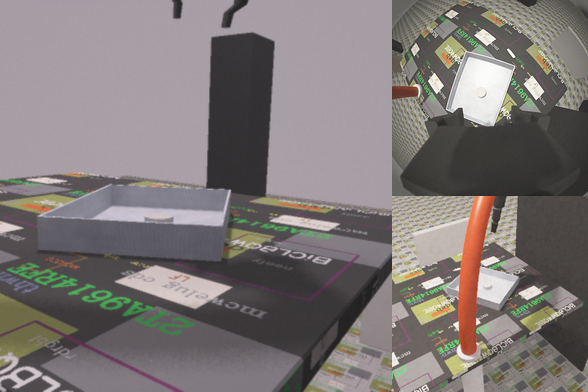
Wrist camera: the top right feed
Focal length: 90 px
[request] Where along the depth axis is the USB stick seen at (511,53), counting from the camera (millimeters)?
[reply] 378 mm
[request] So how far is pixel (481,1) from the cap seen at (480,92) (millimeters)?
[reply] 1976 mm
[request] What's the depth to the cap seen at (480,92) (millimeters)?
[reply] 382 mm
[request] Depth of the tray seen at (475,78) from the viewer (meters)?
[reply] 0.398 m
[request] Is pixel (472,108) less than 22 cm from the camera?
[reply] No
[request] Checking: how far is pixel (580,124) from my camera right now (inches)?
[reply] 12.0 in
